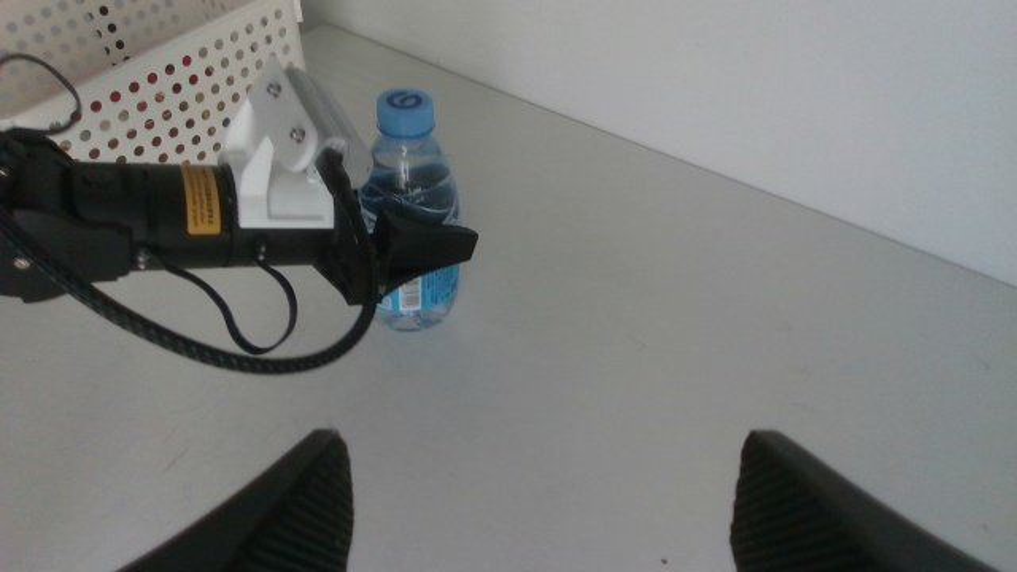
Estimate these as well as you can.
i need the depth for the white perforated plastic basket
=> 53.9 cm.
